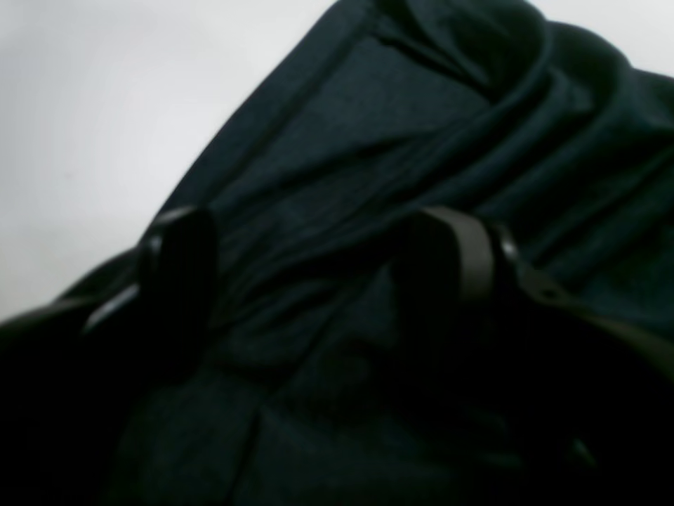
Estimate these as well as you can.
Depth to the surface at (437, 198), please. In inches, please. Digits only.
4.9
Depth to the surface at (255, 283), please. In inches, please. Digits only.
4.4
Depth to the surface at (111, 51), please. In inches, please. Digits only.
6.0
